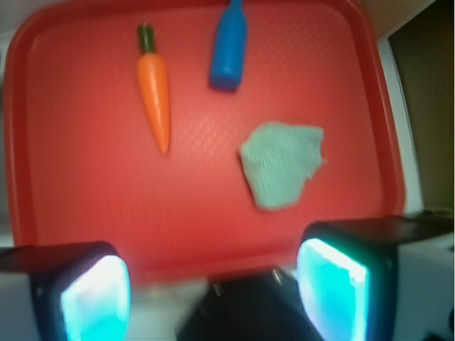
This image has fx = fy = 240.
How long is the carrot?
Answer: about 144 mm
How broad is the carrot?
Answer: about 29 mm
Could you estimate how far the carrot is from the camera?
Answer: about 240 mm
